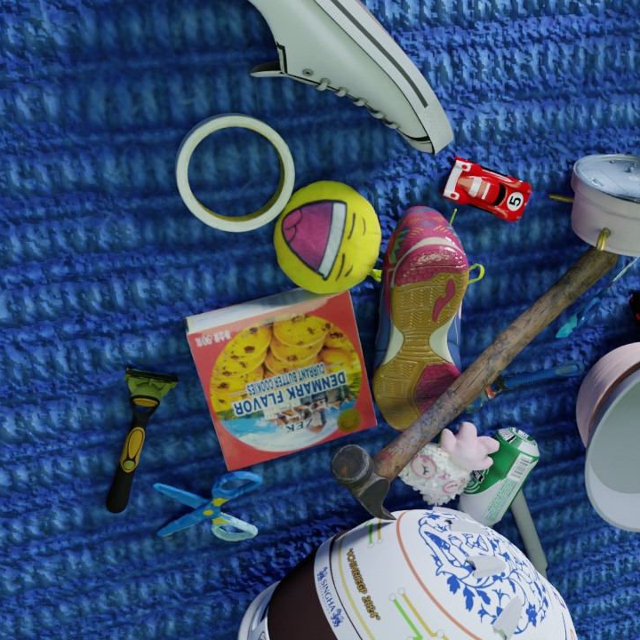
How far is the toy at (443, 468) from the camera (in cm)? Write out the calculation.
Edge pixels: (424, 500), (493, 438)
Real size across the line of sight ≈ 9.3 cm
Size in pixels = √((493 - 424)² + (500 - 438)²) = 93 px
Focal length ≈ 820 px
Distance from the camera = focal length × real size / size in pixels = 820 × 9.3 / 93 = 82.0 cm
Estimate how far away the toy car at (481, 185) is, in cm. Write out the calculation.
Edge pixels: (448, 176), (525, 205)
Real size across the line of sight ≈ 7.5 cm
Size in pixels = √((525 - 448)² + (205 - 176)²) = 82 px
Distance from the camera = focal length × real size / size in pixels = 820 × 7.5 / 82 = 75.0 cm
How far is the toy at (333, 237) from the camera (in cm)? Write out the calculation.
Edge pixels: (327, 180), (327, 293)
Real size across the line of sight ≈ 9.5 cm
Size in pixels = 293 - 180 = 113 px
Distance from the camera = focal length × real size / size in pixels = 820 × 9.5 / 113 = 68.9 cm
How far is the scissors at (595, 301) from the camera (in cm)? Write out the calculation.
Edge pixels: (557, 338), (638, 258)
Real size across the line of sight ≈ 11.1 cm
Size in pixels = √((638 - 557)² + (338 - 258)²) = 114 px
Distance from the camera = focal length × real size / size in pixels = 820 × 11.1 / 114 = 79.8 cm
